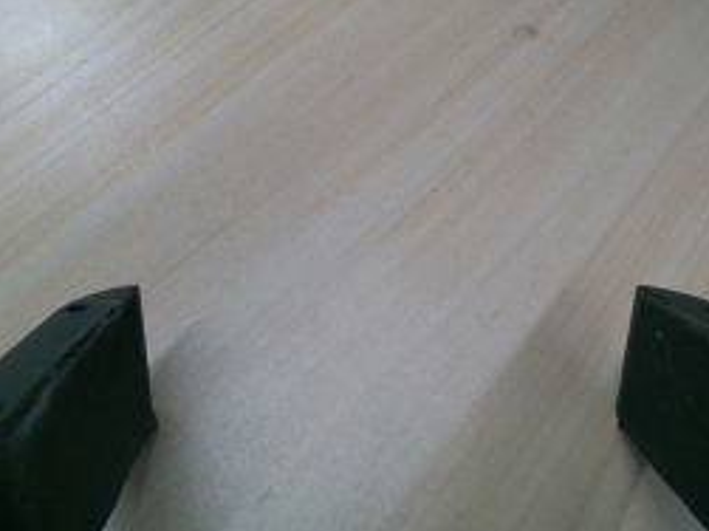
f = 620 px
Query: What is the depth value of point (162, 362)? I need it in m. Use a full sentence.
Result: Point (162, 362) sits 0.109 m from the camera.
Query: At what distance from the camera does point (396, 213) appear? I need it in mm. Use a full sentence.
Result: The z-distance from the camera to point (396, 213) is 127 mm.
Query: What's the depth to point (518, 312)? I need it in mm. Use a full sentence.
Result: Along the camera's viewing axis, point (518, 312) is 117 mm out.
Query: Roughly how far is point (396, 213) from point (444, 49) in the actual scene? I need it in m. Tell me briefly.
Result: Straight-line distance, point (396, 213) to point (444, 49): 0.050 m.
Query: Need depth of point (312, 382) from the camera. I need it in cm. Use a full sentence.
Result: The distance between the lens and point (312, 382) is 10.8 cm.
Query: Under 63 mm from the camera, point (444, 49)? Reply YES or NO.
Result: NO.
